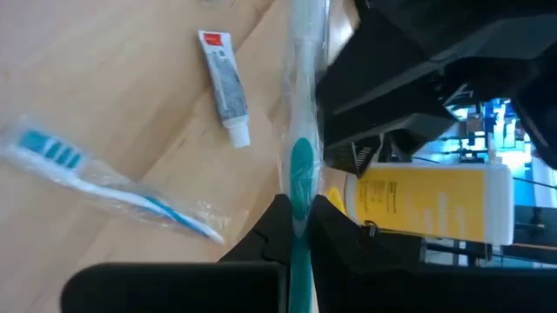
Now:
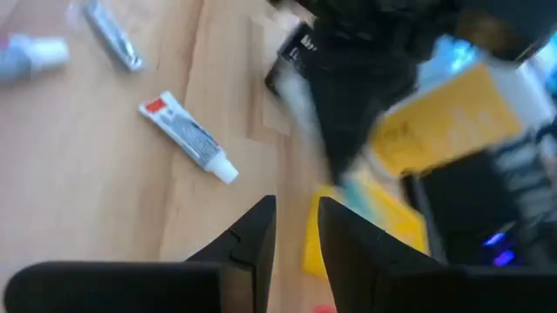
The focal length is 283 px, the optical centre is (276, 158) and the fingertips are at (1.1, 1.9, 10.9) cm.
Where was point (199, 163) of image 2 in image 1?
[222, 114]
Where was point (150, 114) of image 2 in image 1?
[205, 43]
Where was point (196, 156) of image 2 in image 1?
[223, 106]
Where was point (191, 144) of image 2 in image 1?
[225, 93]
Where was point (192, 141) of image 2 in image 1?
[227, 91]
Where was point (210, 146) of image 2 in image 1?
[240, 105]
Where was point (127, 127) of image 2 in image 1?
[179, 43]
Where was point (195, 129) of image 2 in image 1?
[235, 82]
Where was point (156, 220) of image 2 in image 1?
[159, 142]
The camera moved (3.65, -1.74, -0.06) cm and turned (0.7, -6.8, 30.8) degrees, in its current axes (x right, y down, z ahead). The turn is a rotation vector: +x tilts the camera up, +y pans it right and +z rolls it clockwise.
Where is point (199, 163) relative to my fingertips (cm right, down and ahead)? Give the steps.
Same point in image 1: (222, 114)
Lens distortion: small
Without the rotation = (222, 114) rotated by (-0.7, 6.8, -30.8) degrees = (241, 143)
Parallax in x = 241 − 199 = 42 px
Pixels from centre = 241 − 276 = -35 px
Depth = (focal length × move right − pixels from centre × move ahead) / parallax = (283 × 3.65 − (-35) × (-0.06)) / 42 = (1032.95 − 2.1) / 42 = 1030.85 / 42 = 24.5 cm
Right of the camera = (x − centre x) × depth / focal length = (199 − 276) × 24.5 / 283 = -6.7 cm
Down from the camera = (y − centre y) × depth / focal length = (163 − 158) × 24.5 / 283 = 0.4 cm
Offset = (right, down, depth) − fingertips = (-6.7, 0.4, 24.5) − (1.1, 1.9, 10.9) = (-7.8, -1.5, 13.6) cm
Would closing now pinch that exact spot? no
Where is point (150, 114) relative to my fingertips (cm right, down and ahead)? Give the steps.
Same point in image 1: (205, 43)
Lens distortion: small
Without the rotation = (205, 43) rotated by (-0.7, 6.8, -30.8) degrees = (193, 92)
Parallax in x = 193 − 150 = 43 px
Pixels from centre = 193 − 276 = -83 px
Depth = (focal length × move right − pixels from centre × move ahead) / parallax = (283 × 3.65 − (-83) × (-0.06)) / 43 = (1032.95 − 4.98) / 43 = 1027.97 / 43 = 23.9 cm
Right of the camera = (x − centre x) × depth / focal length = (150 − 276) × 23.9 / 283 = -10.6 cm
Down from the camera = (y − centre y) × depth / focal length = (114 − 158) × 23.9 / 283 = -3.7 cm
Offset = (right, down, depth) − fingertips = (-10.6, -3.7, 23.9) − (1.1, 1.9, 10.9) = (-11.7, -5.6, 13.0) cm
Would closing now pinch that exact spot? no
